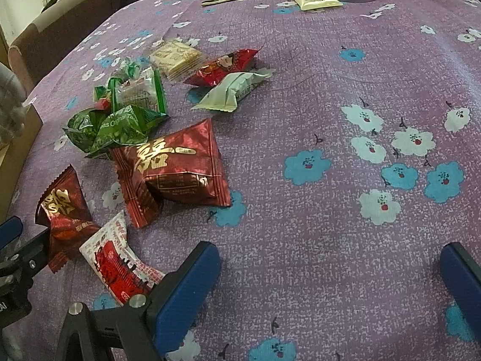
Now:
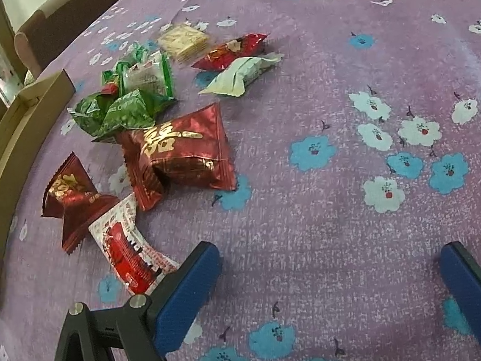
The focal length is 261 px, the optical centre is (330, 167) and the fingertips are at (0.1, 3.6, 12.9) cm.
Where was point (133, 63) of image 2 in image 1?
[125, 79]
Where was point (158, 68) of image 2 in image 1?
[150, 84]
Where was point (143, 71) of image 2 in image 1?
[135, 87]
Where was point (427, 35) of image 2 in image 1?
[417, 46]
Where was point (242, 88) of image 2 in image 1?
[235, 104]
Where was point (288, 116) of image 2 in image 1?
[282, 131]
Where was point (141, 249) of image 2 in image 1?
[134, 266]
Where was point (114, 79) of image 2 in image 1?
[106, 95]
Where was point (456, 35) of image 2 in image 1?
[445, 45]
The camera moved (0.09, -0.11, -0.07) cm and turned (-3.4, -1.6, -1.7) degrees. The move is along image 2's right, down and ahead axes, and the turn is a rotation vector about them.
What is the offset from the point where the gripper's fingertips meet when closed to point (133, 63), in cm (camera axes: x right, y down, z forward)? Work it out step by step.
Match in image 1: (125, 79)
Lens distortion: too large to triangulate
Depth ≈ 18.9 cm
Right of the camera ≈ -19.6 cm
Down from the camera ≈ -10.3 cm
From the fingertips = (right, down, depth) − fingertips = (-19.6, -10.3, 18.9) − (0.1, 3.6, 12.9) = (-19.7, -13.9, 6.0) cm
Between the fingers? no
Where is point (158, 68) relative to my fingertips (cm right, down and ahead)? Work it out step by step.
Match in image 1: (150, 84)
Lens distortion: too large to triangulate
Depth ≈ 15.6 cm
Right of the camera ≈ -13.1 cm
Down from the camera ≈ -7.5 cm
From the fingertips = (right, down, depth) − fingertips = (-13.1, -7.5, 15.6) − (0.1, 3.6, 12.9) = (-13.2, -11.1, 2.7) cm
Between the fingers? no
